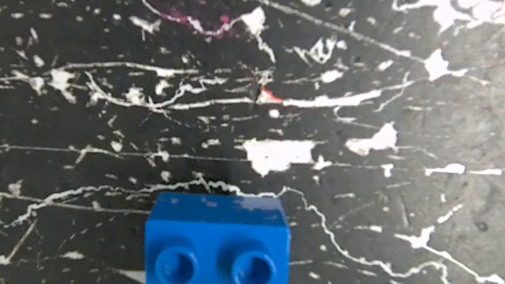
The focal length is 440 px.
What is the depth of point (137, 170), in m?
0.131
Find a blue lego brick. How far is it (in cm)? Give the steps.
Pixel: (218, 241)
Edge pixels: (145, 244), (289, 249)
Span in the image = √((289 − 145)² + (249 − 244)²) = 144 px
Real span ≈ 3.2 cm
Depth = focal length × real span ÷ span in the image = 440 × 3.2 ÷ 144 = 9.8 cm
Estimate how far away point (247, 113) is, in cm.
12.6
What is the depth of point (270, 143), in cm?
12.8
